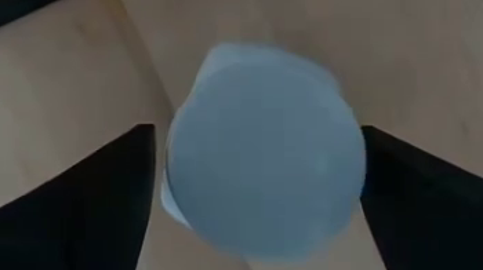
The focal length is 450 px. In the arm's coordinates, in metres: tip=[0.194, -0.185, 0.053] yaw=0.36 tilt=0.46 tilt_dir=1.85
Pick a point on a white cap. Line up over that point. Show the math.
White cap: at (262, 152)
Spot straight below the gripper: (262, 151)
Error right in the image ≈ -0.003 m
Error up in the image ≈ 0.001 m
Image right, in the arm's axes = (cos(yaw), sin(yaw)) = (cos(0.36), sin(0.36)) = (0.936, 0.352)
Image up, in the arm's axes = (-sin(yaw), cos(yaw)) = (-0.352, 0.936)
Move = error right * image right + error up * image up = -0.003 * (0.936, 0.352) + 0.001 * (-0.352, 0.936) = (-0.003, 0.000) m
Goal = tip + move = (0.194, -0.185) + (-0.003, 0.000) = (0.191, -0.185) m
Length of the move = sqrt((-0.003)^2 + 0.000^2) = 0.003 m
Lined up before moving (within 0.02 m)? 0.003 < 0.02, so yes
